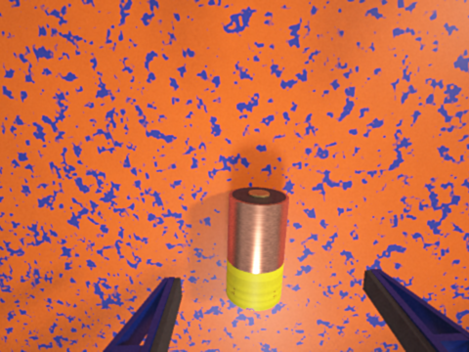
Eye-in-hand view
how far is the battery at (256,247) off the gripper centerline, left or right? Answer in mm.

1mm left.

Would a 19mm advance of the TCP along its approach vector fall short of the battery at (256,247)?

Yes.

